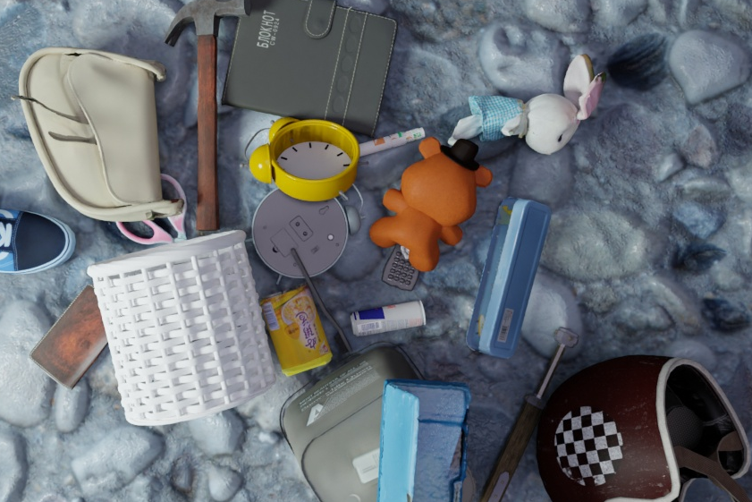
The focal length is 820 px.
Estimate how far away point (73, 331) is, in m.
1.054
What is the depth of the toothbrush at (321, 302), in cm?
104.4
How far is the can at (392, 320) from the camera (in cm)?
106.3
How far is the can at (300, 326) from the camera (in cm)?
104.3
